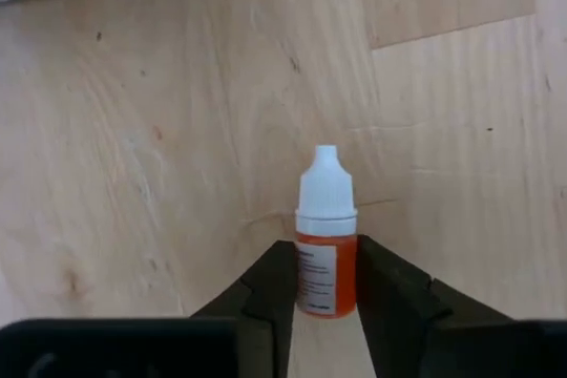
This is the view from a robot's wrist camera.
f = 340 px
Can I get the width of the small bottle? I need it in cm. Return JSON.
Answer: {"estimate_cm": 1.6}
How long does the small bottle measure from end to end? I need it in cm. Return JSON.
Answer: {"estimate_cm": 4.7}
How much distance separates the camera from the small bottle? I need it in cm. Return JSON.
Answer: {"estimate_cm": 9.0}
